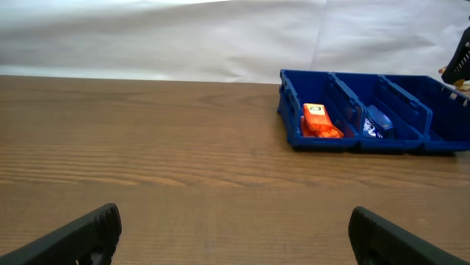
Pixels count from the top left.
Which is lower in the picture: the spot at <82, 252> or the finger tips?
The spot at <82, 252>.
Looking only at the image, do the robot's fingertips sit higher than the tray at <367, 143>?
No.
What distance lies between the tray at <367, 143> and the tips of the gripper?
0.338 metres.
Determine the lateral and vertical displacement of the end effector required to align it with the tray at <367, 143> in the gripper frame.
0.193 metres right; 0.102 metres down.
